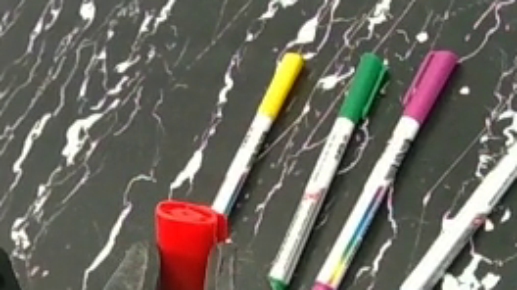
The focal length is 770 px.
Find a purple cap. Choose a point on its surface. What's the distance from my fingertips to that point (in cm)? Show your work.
Where the fingertips would meet: at (190, 260), depth ~ 14.9 cm
Purple cap: at (437, 67), depth ~ 38.2 cm
Forward = object depth - fingertip depth = 38.2 - 14.9 = 23.3 cm
Right of the fingertips ~ 11.0 cm
Down from the fingertips ~ -6.9 cm
Straight-line distance = sqrt(forward**2 + right**2 + down**2) = sqrt(23.3**2 + 11.0**2 + (-6.9)**2) = 26.7 cm
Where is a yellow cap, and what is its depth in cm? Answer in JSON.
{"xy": [290, 67], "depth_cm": 44.5}
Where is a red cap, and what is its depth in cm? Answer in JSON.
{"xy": [188, 230], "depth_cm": 14.0}
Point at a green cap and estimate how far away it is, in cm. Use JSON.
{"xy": [369, 79], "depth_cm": 40.7}
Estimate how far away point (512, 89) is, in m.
0.363
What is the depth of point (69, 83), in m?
0.597
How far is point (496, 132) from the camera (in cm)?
35.6
